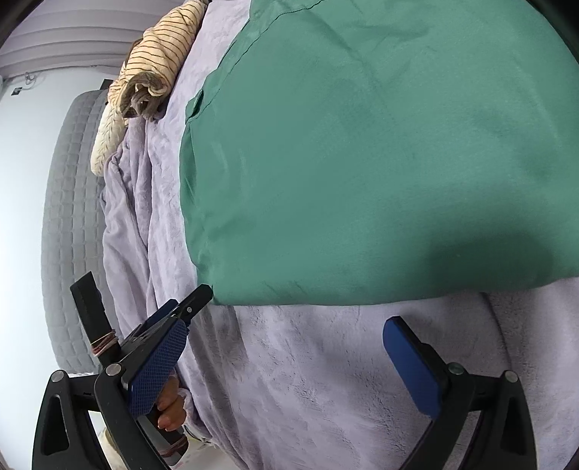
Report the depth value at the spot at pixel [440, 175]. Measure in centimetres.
9.1 cm.
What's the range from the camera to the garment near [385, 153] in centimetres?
11.0 cm.
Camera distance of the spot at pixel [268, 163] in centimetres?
17.4 cm.
